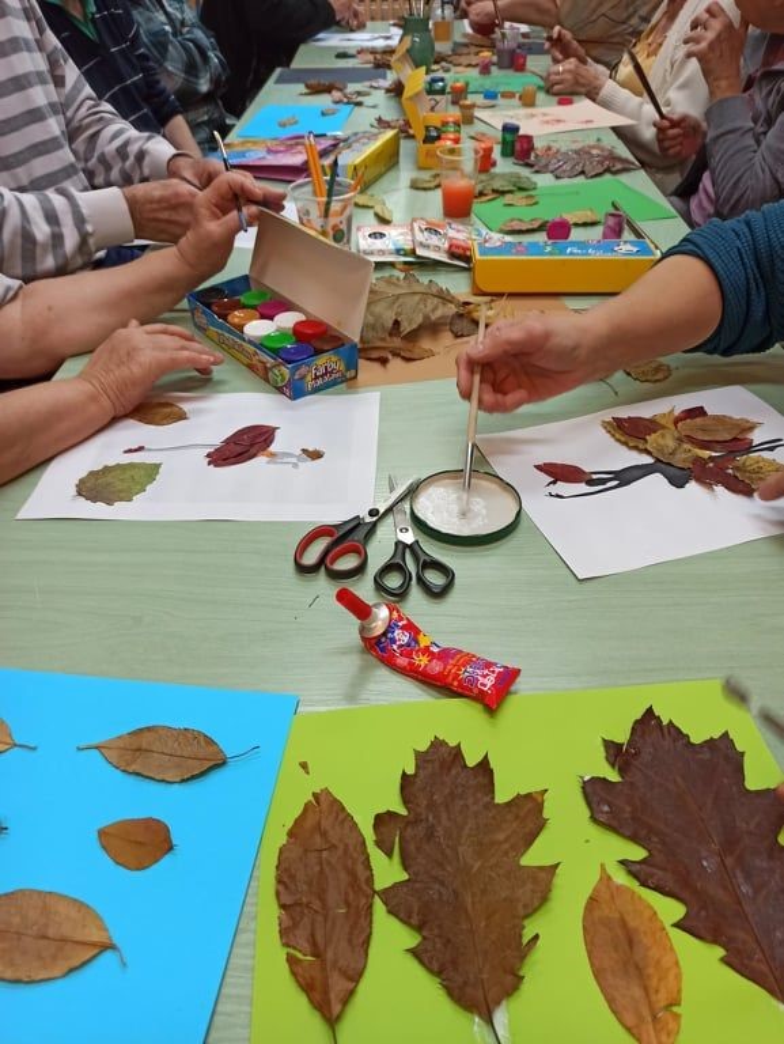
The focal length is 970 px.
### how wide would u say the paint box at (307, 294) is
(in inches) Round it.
Around 6 inches, I'd say.

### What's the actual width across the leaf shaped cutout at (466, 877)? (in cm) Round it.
9 centimeters or so.

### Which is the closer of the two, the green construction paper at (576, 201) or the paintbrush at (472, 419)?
I'd say the paintbrush.

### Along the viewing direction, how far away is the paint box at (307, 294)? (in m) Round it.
I'd say 0.85 meters.

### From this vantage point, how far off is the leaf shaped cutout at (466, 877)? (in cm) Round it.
49 centimeters.

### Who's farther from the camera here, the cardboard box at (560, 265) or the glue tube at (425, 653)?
I think the cardboard box.

